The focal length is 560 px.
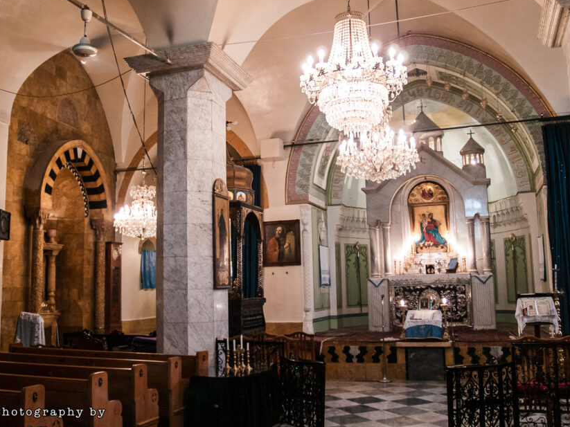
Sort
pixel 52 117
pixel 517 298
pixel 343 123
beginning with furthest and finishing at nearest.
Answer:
pixel 52 117 > pixel 517 298 > pixel 343 123

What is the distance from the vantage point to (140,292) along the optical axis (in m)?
12.2

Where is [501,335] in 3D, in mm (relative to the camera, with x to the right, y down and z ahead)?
(3835, 2175, 10162)

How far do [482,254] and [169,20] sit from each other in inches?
344

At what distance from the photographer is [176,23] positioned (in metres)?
6.17

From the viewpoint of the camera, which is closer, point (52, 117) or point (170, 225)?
point (170, 225)

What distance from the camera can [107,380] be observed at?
3971mm

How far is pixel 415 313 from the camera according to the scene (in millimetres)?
9731

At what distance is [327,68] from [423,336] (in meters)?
5.09

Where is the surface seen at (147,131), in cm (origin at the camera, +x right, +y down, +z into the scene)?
(-293, -175, 1188)

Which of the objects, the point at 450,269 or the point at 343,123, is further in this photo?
the point at 450,269

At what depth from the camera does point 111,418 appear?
406cm

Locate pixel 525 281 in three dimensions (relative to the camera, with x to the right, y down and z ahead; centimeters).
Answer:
(567, 160, 1348)

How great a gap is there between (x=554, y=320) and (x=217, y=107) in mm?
4975

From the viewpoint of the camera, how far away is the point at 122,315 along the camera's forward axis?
11481 millimetres

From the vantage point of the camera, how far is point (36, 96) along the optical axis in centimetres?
953

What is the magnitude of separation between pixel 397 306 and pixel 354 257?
2846 mm

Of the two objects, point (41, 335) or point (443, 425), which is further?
point (41, 335)

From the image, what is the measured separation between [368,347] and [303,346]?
142 centimetres

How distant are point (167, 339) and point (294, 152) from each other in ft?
19.6

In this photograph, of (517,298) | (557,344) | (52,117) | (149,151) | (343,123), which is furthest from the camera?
(149,151)

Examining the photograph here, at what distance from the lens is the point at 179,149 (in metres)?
5.94

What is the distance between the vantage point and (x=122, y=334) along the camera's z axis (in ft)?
29.6
